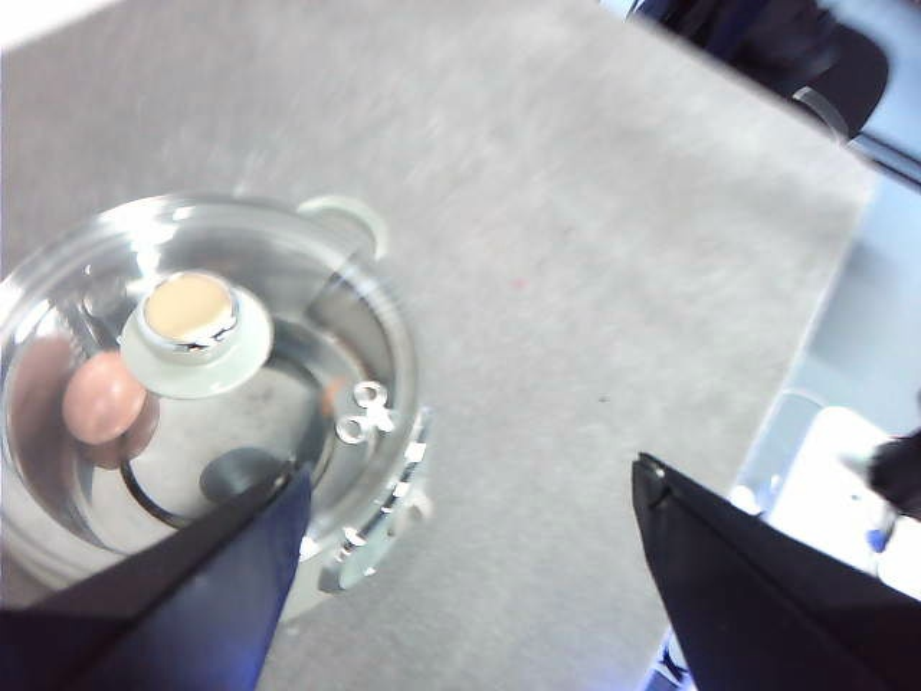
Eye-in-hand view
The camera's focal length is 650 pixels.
Forward gap along the tool axis between gripper tips and the lid at pixel 196,344? Give it in cm. Return JSON. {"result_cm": 17.7}
The lid at pixel 196,344, left of the hand or right of it? Return JSON. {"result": "left"}
Looking down the gripper's axis, how far ahead of the tips is the pot handle at pixel 353,209? Give it in cm. Return JSON. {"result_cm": 35.1}
Does reaching the pot handle at pixel 353,209 mean moving the hand left or right? Return JSON. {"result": "left"}
